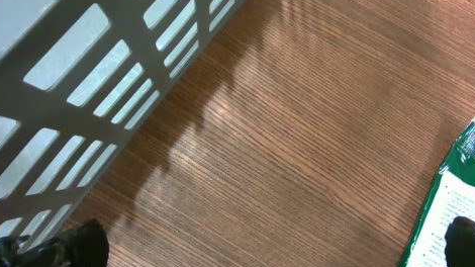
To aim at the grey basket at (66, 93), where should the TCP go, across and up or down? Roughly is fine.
Left: 0.06 meters and up: 0.04 meters
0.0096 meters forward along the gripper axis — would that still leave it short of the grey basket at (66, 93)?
Yes
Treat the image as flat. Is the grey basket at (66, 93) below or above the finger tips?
Above
